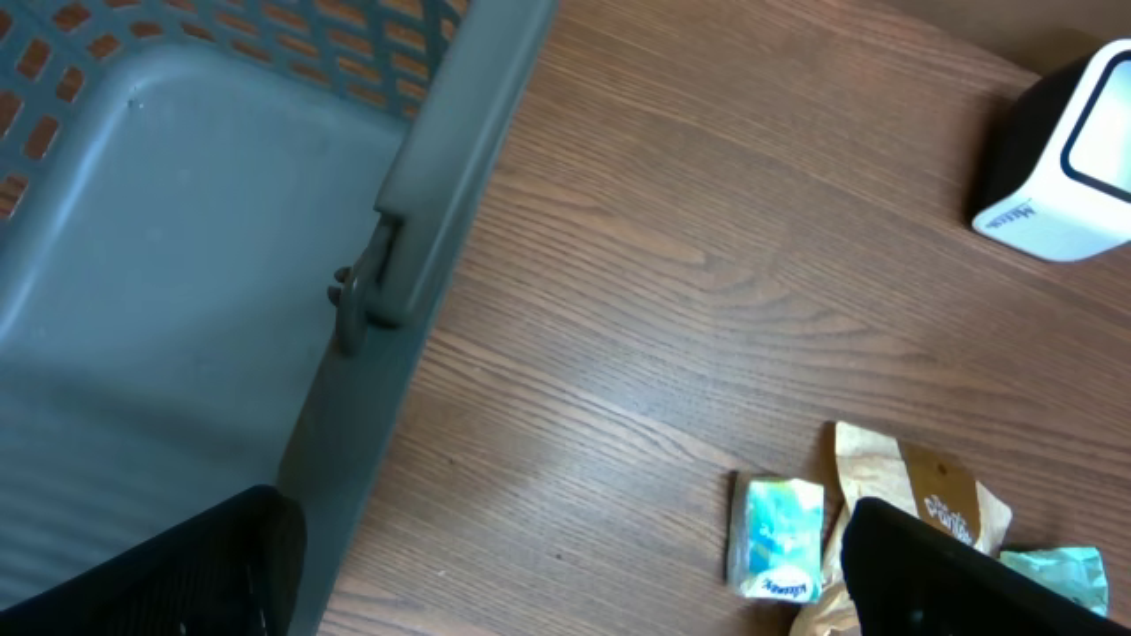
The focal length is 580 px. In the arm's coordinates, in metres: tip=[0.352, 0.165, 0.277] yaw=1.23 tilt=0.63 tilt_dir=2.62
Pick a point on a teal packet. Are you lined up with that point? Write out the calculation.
Teal packet: at (781, 536)
Going straight down, the gripper lands at: (510, 440)
Offset right in the image ≈ 0.166 m
Offset up in the image ≈ -0.056 m
Image right, in the arm's axes = (cos(yaw), sin(yaw)) = (cos(1.23), sin(1.23)) = (0.334, 0.942)
Image up, in the arm's axes = (-sin(yaw), cos(yaw)) = (-0.942, 0.334)
Move = offset right · image right + offset up · image up = 0.166 · (0.334, 0.942) + (-0.056) · (-0.942, 0.334) = (0.108, 0.138) m
New position = tip + move = (0.352, 0.165) + (0.108, 0.138) = (0.460, 0.303) m
Distance to move = √(0.108² + 0.138²) = 0.175 m
Lined up (within 0.02 m)? 0.175 ≥ 0.02, so no
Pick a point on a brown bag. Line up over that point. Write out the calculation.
Brown bag: at (919, 495)
Going straight down, the gripper lands at: (510, 440)
Offset right in the image ≈ 0.256 m
Offset up in the image ≈ -0.032 m
Image right, in the arm's axes = (cos(yaw), sin(yaw)) = (cos(1.23), sin(1.23)) = (0.334, 0.942)
Image up, in the arm's axes = (-sin(yaw), cos(yaw)) = (-0.942, 0.334)
Move = offset right · image right + offset up · image up = 0.256 · (0.334, 0.942) + (-0.032) · (-0.942, 0.334) = (0.116, 0.230) m
New position = tip + move = (0.352, 0.165) + (0.116, 0.230) = (0.468, 0.395) m
Distance to move = √(0.116² + 0.230²) = 0.258 m
Lined up before moving (within 0.02 m)? 0.258 ≥ 0.02, so no
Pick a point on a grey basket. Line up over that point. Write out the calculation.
Grey basket: at (212, 230)
Going straight down, the gripper lands at: (510, 440)
Offset right in the image ≈ -0.182 m
Offset up in the image ≈ 0.123 m
Image right, in the arm's axes = (cos(yaw), sin(yaw)) = (cos(1.23), sin(1.23)) = (0.334, 0.942)
Image up, in the arm's axes = (-sin(yaw), cos(yaw)) = (-0.942, 0.334)
Move = offset right · image right + offset up · image up = -0.182 · (0.334, 0.942) + 0.123 · (-0.942, 0.334) = (-0.177, -0.130) m
New position = tip + move = (0.352, 0.165) + (-0.177, -0.130) = (0.175, 0.035) m
Distance to move = √((-0.177)² + (-0.130)²) = 0.220 m
Lined up before moving (within 0.02 m)? 0.220 ≥ 0.02, so no
